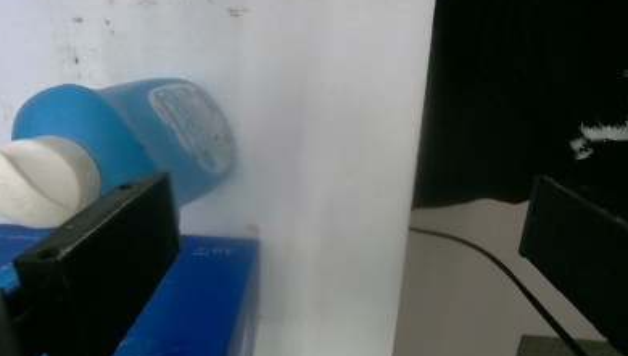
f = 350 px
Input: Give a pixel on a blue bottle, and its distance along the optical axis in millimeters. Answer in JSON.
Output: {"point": [147, 139], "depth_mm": 160}
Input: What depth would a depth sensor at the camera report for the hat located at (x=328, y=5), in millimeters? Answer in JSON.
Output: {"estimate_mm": null}
